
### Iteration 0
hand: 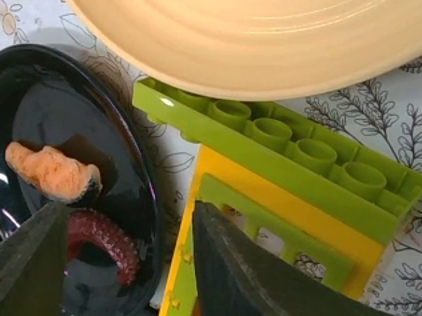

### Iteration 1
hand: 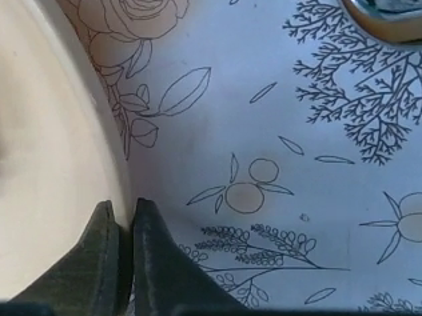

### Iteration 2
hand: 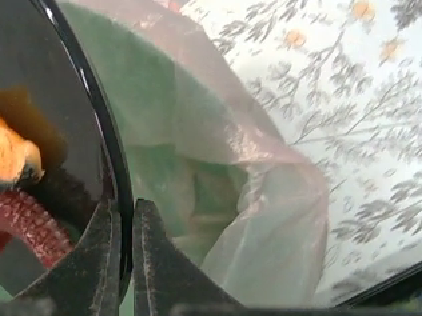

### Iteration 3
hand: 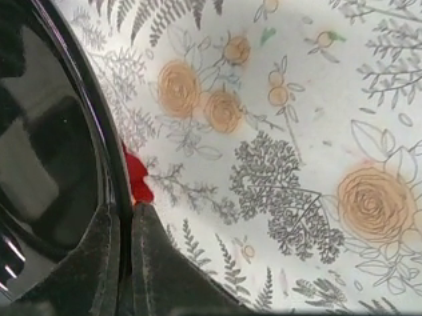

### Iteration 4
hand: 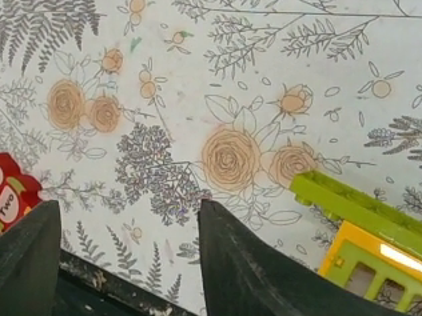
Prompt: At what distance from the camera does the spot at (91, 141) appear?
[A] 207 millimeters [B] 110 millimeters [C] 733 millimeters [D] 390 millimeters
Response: [D] 390 millimeters

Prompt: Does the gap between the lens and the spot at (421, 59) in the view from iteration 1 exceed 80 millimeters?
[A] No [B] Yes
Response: [B] Yes

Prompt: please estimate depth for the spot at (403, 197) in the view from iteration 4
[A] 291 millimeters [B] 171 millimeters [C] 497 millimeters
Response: [A] 291 millimeters

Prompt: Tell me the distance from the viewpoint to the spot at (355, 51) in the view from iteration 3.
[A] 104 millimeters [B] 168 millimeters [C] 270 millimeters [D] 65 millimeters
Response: [C] 270 millimeters

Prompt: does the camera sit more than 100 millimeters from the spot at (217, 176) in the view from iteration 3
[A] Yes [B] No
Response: [A] Yes

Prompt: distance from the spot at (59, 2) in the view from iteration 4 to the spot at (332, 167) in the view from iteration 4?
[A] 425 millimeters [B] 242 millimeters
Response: [B] 242 millimeters

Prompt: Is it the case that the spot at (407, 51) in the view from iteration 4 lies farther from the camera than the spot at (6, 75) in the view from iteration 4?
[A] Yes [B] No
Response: [B] No

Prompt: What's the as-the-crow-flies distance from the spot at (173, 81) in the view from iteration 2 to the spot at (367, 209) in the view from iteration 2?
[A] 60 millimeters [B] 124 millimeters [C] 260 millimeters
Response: [C] 260 millimeters

